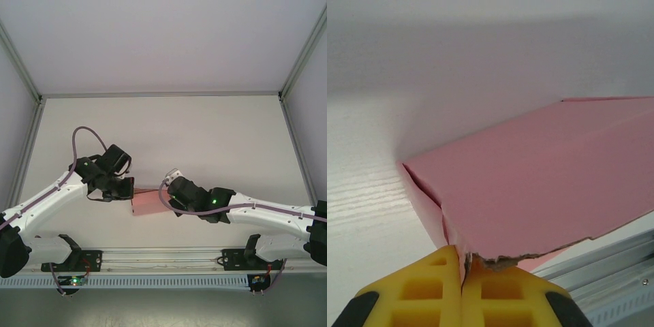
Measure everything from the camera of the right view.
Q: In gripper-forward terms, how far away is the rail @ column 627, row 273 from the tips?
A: 0.195 metres
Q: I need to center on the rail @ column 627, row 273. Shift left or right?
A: right
